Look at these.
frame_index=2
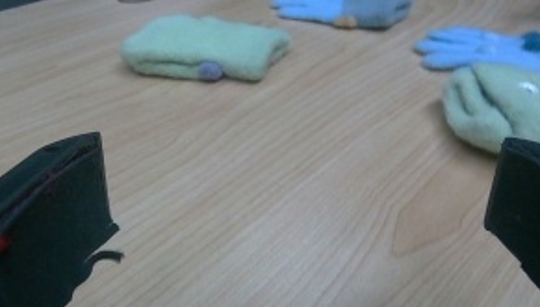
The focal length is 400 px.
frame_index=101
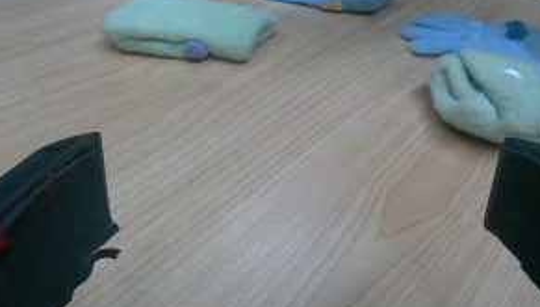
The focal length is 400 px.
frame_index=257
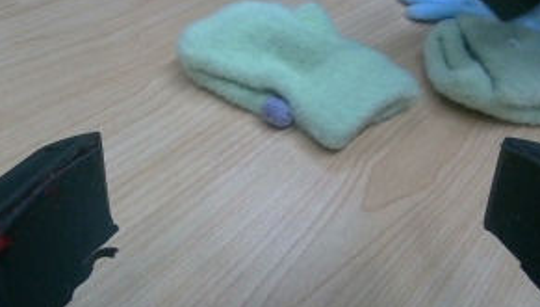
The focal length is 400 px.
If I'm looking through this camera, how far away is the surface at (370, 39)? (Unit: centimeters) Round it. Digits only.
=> 25
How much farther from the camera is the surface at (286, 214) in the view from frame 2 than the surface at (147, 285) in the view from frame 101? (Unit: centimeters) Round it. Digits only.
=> 4
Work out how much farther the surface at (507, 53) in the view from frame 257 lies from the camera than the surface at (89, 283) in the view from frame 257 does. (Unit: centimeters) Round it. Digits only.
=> 6
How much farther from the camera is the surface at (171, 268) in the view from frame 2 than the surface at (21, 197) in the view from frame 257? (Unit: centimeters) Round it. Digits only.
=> 9
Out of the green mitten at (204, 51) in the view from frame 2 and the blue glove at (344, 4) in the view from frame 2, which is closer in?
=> green mitten
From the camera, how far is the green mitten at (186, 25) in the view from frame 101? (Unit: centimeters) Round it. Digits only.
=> 27
